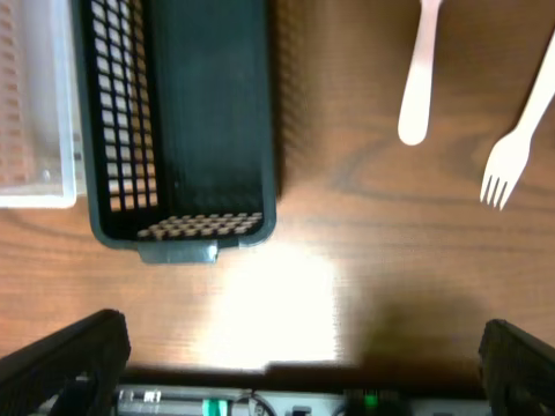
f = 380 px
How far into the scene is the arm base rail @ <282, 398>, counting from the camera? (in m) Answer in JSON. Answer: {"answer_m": 0.310}
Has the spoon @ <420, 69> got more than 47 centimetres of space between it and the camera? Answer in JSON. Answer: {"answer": false}
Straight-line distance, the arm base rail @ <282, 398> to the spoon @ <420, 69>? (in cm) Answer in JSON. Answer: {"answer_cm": 28.8}
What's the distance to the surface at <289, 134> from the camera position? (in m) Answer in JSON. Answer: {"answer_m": 0.315}
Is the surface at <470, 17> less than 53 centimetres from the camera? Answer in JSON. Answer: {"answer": true}
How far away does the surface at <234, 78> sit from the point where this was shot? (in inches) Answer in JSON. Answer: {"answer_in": 12.5}
